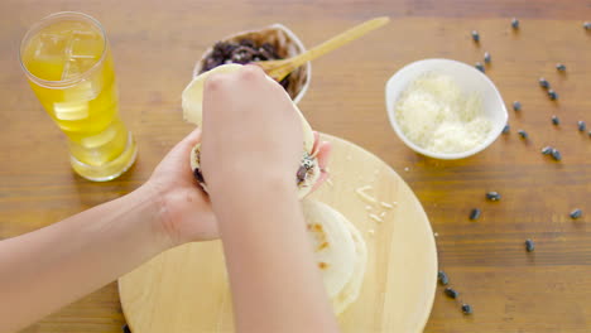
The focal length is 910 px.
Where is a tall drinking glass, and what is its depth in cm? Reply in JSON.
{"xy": [80, 91], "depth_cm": 74.5}
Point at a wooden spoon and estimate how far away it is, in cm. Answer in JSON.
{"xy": [320, 49], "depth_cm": 79.7}
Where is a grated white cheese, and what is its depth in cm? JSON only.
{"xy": [441, 115], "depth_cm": 84.5}
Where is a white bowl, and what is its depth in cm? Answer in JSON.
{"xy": [464, 83], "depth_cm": 85.9}
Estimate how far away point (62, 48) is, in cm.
75.9
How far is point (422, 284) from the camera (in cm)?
77.2
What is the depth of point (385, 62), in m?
0.900
